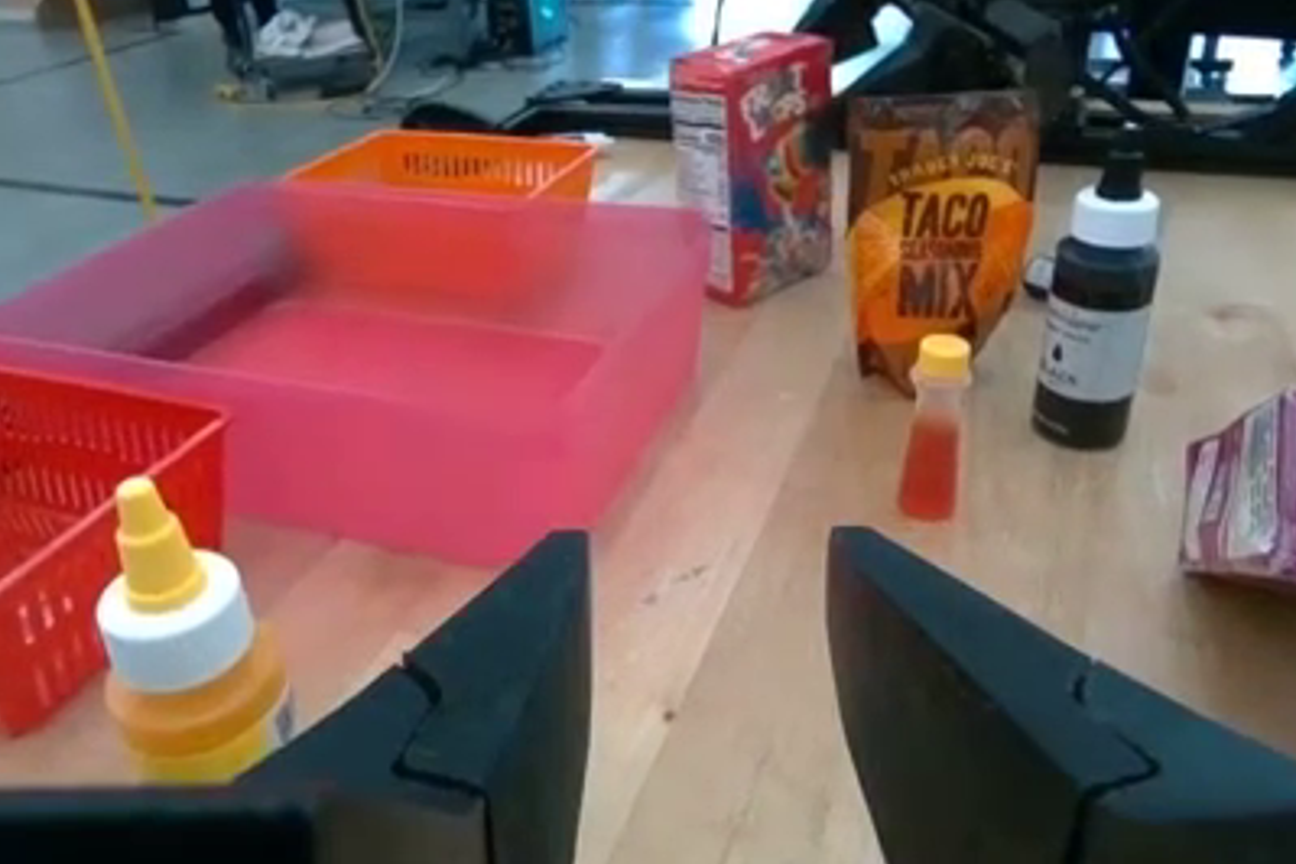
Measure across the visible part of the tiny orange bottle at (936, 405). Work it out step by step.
Real size ≈ 6.6 cm
Edges: (927, 521), (943, 336)
Apparent size = sqrt((943 - 927)^2 + (521 - 336)^2) = 186 px
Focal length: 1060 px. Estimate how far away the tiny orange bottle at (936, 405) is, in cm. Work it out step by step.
Distance from the camera = focal length * real size / apparent size = 1060 * 6.6 / 186 = 37.6 cm
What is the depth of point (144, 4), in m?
5.602
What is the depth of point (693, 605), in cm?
33.4
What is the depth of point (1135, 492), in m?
0.373
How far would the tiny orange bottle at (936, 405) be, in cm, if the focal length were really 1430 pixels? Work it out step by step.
Distance from the camera = focal length * real size / apparent size = 1430 * 6.6 / 186 = 50.7 cm
